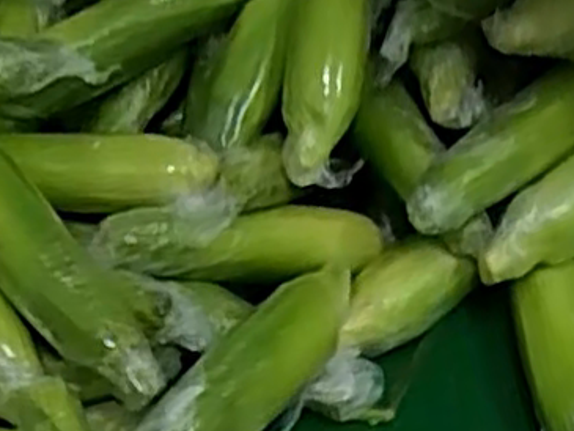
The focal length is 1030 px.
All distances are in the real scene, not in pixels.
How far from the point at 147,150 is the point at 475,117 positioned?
23.4cm

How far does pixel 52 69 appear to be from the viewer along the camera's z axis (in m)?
0.677

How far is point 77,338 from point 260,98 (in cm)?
23.5

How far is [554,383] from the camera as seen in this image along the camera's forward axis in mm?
668

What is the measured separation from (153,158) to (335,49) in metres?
0.154

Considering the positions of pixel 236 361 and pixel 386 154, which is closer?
pixel 236 361

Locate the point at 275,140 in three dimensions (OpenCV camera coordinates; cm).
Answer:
(-0.8, -5.3, 73.3)

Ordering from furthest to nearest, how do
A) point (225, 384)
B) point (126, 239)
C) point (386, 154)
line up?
point (386, 154) → point (126, 239) → point (225, 384)

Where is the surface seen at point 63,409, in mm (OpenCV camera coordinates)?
(-130, 113, 589)

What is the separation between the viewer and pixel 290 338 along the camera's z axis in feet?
1.996

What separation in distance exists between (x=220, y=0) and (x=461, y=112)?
7.63 inches

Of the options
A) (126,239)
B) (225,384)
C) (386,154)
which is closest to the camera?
(225,384)

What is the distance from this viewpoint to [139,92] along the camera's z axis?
77.4 cm

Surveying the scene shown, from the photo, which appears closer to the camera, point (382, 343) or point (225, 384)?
point (225, 384)

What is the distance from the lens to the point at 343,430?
0.686 metres

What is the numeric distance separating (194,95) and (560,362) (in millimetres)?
331

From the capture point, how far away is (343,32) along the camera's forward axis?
0.735 meters

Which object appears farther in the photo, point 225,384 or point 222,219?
point 222,219

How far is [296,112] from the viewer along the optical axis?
0.703 metres

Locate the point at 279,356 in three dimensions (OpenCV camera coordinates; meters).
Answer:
(-0.005, 0.082, 0.599)

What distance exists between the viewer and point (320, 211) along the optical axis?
728mm

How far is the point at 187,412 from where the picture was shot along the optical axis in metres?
0.559
